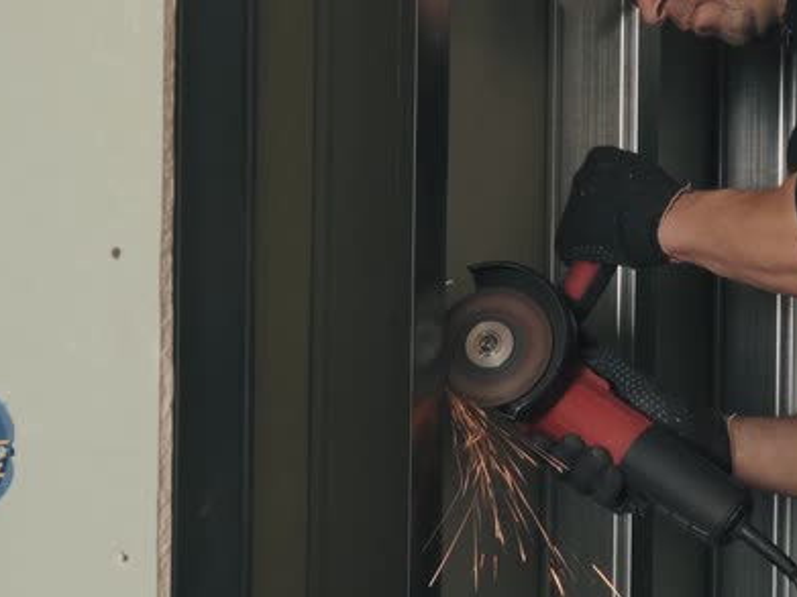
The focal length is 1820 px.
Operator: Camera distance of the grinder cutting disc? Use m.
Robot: roughly 1.65 m
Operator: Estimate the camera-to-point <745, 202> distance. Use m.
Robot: roughly 1.55 m
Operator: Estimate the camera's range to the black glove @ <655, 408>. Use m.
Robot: roughly 1.72 m
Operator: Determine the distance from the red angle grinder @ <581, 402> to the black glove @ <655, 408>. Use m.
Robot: roughly 0.09 m
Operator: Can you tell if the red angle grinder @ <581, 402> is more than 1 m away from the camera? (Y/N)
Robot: Y
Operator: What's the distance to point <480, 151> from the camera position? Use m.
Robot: roughly 1.83 m
